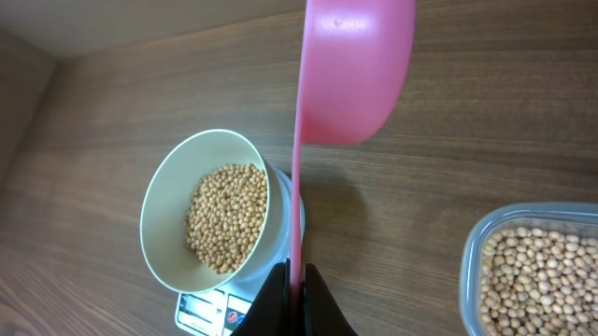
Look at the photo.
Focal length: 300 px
Find the depth of the surface at (384, 134). Use cm. Return JSON.

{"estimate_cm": 35.0}

Need to know the nearer one: the surface at (278, 178) or the surface at (343, 17). Return JSON.

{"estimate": "surface at (343, 17)"}

Report the depth value at the surface at (127, 141). Use cm. Return JSON.

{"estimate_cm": 57.7}

Which is the more faraway one, the surface at (133, 113) or the surface at (227, 116)? Return JSON.

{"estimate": "surface at (133, 113)"}

How far is the surface at (133, 113) away from the surface at (359, 41) (cm)? Return JSON.

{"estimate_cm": 61.6}

